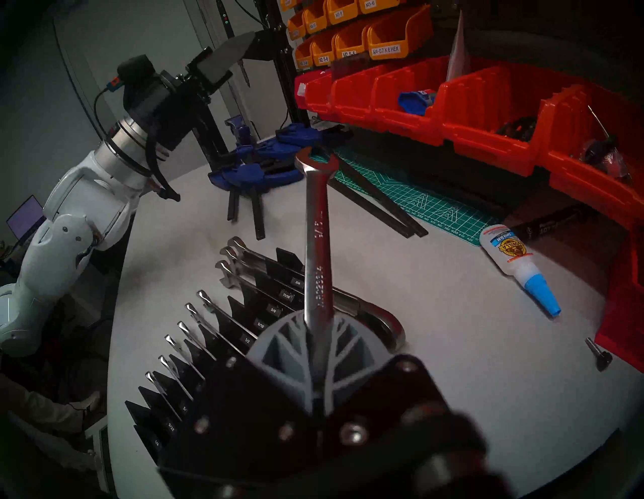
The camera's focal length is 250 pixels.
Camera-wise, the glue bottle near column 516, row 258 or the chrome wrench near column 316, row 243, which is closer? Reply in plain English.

Pretty sure it's the chrome wrench.

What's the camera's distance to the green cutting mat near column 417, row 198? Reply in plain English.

Around 0.342 m.

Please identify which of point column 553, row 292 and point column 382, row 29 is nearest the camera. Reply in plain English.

Should be point column 553, row 292.

